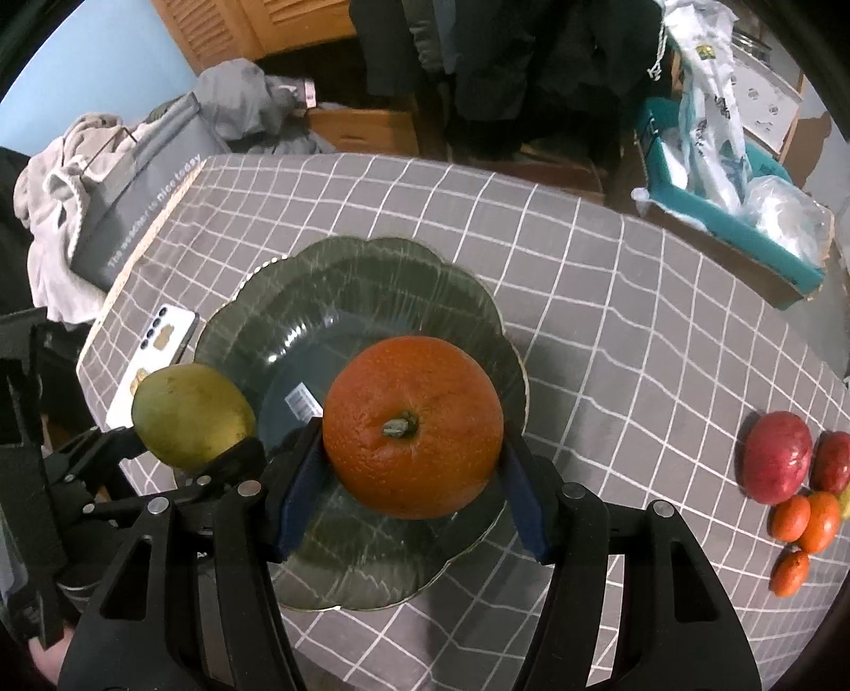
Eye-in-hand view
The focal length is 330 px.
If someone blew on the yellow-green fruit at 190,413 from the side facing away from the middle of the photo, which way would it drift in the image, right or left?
right
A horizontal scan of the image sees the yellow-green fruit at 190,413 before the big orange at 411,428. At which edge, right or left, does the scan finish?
right
